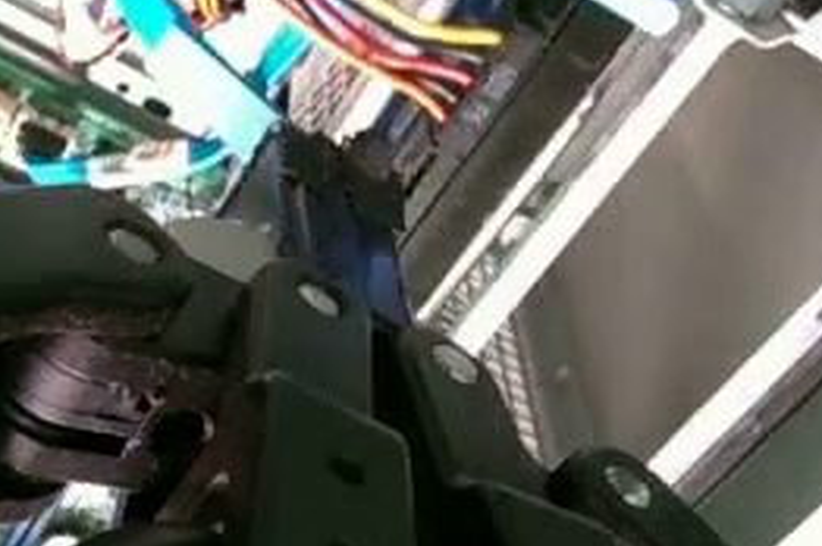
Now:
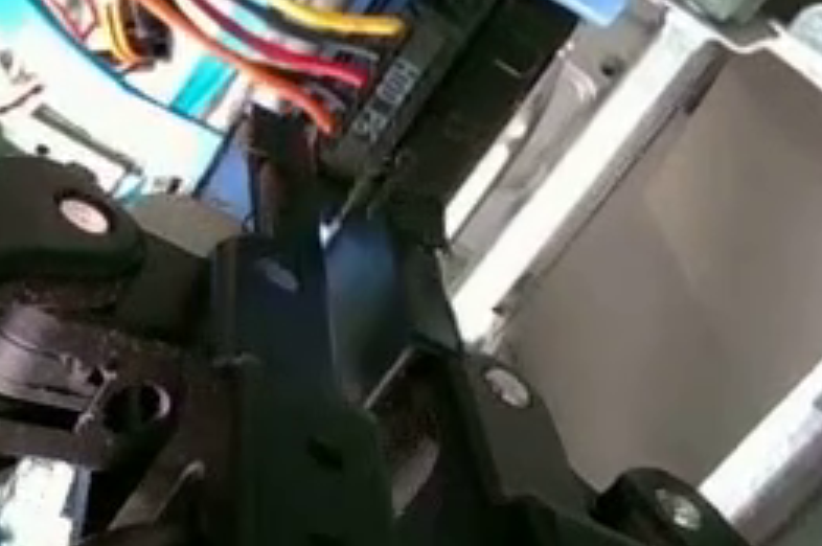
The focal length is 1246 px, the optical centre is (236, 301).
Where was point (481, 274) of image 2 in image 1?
[550, 225]
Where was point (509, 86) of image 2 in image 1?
[581, 77]
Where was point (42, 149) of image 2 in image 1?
[122, 89]
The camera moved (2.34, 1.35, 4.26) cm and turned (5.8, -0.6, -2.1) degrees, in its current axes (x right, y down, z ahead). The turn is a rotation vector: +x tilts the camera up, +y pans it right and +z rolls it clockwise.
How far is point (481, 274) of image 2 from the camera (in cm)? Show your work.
In image 1: (550, 225)
Lens distortion: small
Corrected for the turn = (550, 225) rotated by (-5.8, 0.6, 2.1) degrees = (564, 363)
Disparity in y = 363 - 274 = 89 px
Pixels from centre = 363 - 301 = 62 px
Depth = (focal length · move down - pixels from centre · move ahead) / disparity = (1246 · 1.35 - 62 · 4.26) / 89 = (1682.1 - 264.12) / 89 = 1417.98 / 89 = 15.9 cm
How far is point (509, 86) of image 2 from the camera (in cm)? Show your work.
In image 1: (581, 77)
Lens distortion: small
Corrected for the turn = (581, 77) rotated by (-5.8, 0.6, 2.1) degrees = (596, 218)
Disparity in y = 218 - 86 = 132 px
Pixels from centre = 218 - 301 = -83 px
Depth = (focal length · move down - pixels from centre · move ahead) / disparity = (1246 · 1.35 - (-83) · 4.26) / 132 = (1682.1 - (-353.58)) / 132 = 2035.68 / 132 = 15.4 cm
